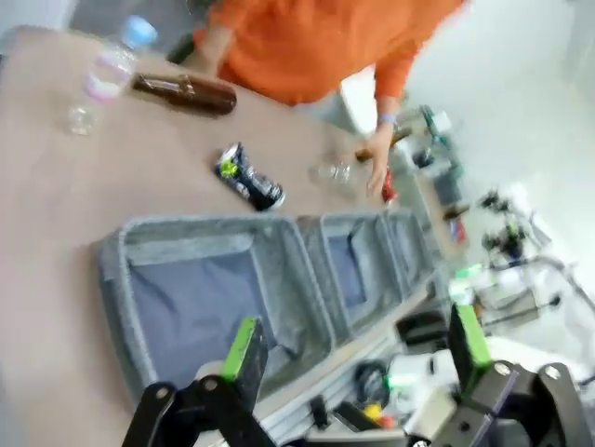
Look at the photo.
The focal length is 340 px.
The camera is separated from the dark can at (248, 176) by 542 mm.
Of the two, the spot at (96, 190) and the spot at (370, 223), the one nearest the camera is the spot at (96, 190).
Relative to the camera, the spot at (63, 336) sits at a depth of 275 mm.
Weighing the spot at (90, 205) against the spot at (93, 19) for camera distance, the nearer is the spot at (90, 205).
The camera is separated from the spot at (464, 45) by 2459 mm.
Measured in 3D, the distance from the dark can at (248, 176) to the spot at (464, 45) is 2939 mm.
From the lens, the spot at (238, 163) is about 531 mm away.
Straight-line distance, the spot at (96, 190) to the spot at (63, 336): 179 mm.
